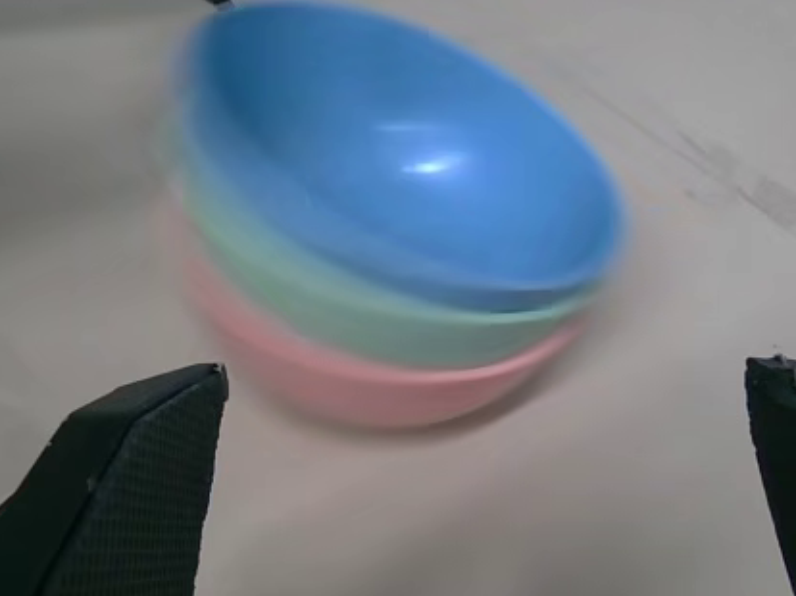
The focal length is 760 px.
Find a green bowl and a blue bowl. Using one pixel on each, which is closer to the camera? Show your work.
Green bowl: pixel (379, 323), depth ≈ 19.4 cm
Blue bowl: pixel (439, 216), depth ≈ 29.1 cm
Compare the depths: 19.4 < 29.1
Answer: green bowl
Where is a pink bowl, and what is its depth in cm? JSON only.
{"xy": [333, 385], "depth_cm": 21.1}
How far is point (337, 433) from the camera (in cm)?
24.5
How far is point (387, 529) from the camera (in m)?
0.22
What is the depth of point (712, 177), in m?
0.39
